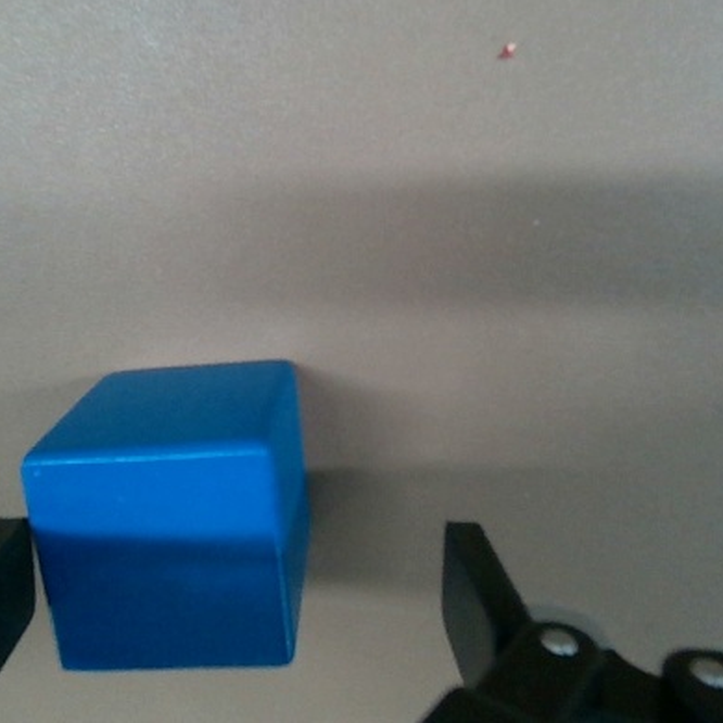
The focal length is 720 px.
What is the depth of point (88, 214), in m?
0.18
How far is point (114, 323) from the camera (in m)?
0.18
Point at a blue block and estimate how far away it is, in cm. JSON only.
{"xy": [167, 501], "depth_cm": 13.6}
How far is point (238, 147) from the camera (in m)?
0.17
